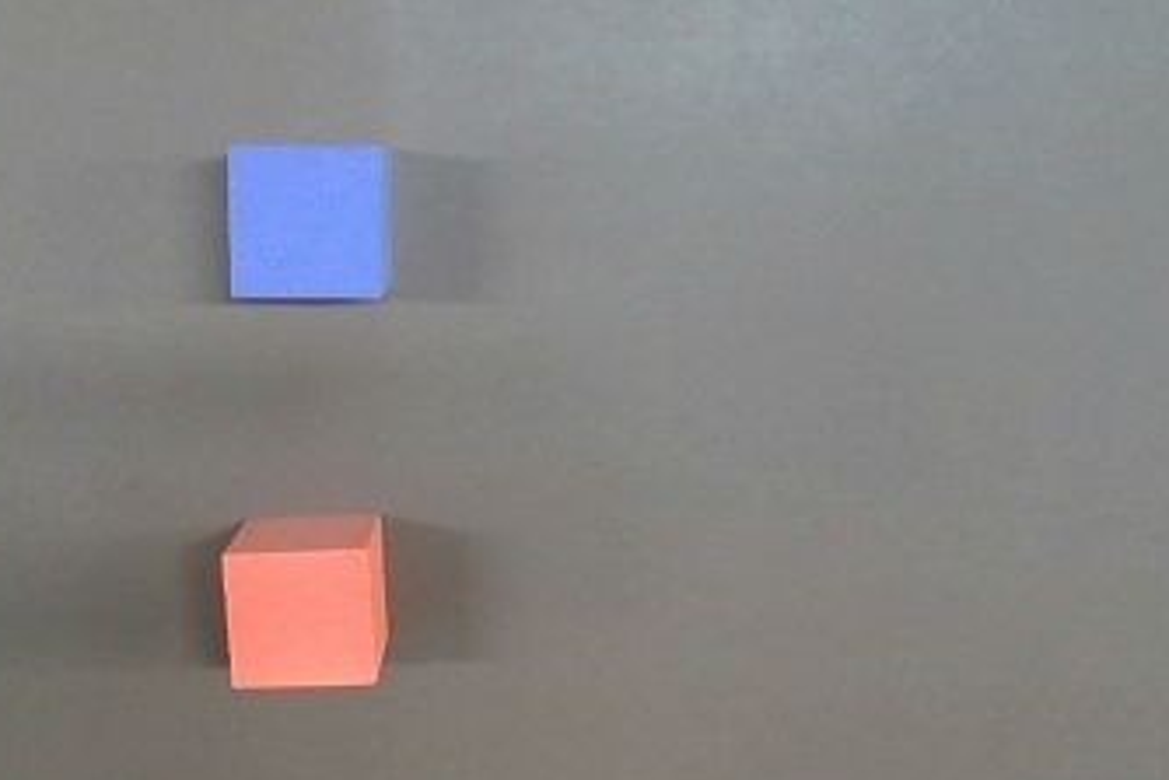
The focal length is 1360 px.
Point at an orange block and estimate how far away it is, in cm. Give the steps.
Position in the image: (306, 575)
Opposite edges: (301, 520), (308, 688)
Apparent size = √((308 − 301)² + (688 − 520)²) = 168 px
Real size ≈ 7.3 cm
Depth = focal length × real size ÷ apparent size = 1360 × 7.3 ÷ 168 = 59.1 cm
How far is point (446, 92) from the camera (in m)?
0.582
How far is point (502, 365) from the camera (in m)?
0.608
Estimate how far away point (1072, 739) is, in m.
0.647
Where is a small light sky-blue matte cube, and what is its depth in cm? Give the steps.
Position in the image: (313, 208)
Opposite edges: (229, 222), (390, 222)
Apparent size = 390 − 229 = 161 px
Real size ≈ 6.4 cm
Depth = focal length × real size ÷ apparent size = 1360 × 6.4 ÷ 161 = 54.1 cm
